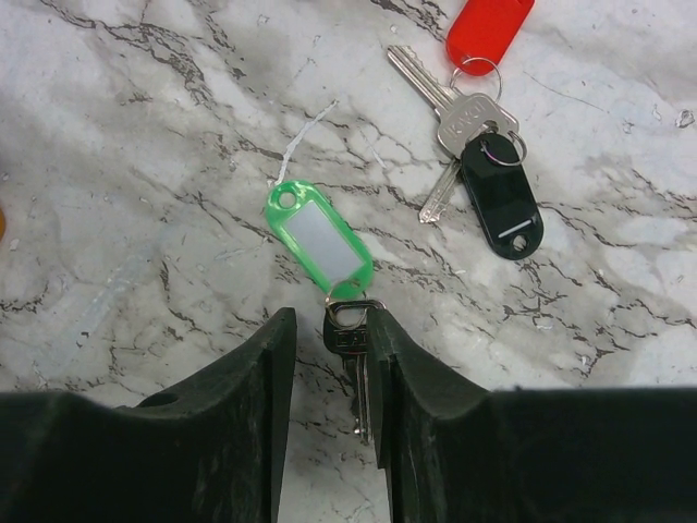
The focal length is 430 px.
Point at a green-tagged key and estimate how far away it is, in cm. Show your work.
Position in the image: (306, 222)
Edge pixels: (277, 187), (362, 290)
Size in pixels = √((362 - 277)² + (290 - 187)²) = 134 px
Physical size ≈ 4.8 cm
Distance from the camera = focal length · physical size / size in pixels = 430 · 4.8 / 134 = 15.4 cm
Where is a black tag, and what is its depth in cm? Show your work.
Position in the image: (499, 190)
Edge pixels: (478, 136), (525, 256)
Size in pixels = √((525 - 478)² + (256 - 136)²) = 129 px
Physical size ≈ 4.8 cm
Distance from the camera = focal length · physical size / size in pixels = 430 · 4.8 / 129 = 16.0 cm
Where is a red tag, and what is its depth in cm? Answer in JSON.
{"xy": [487, 24], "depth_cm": 15.7}
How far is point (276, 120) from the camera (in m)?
0.156
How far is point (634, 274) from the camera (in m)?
0.168
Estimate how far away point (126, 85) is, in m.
0.151
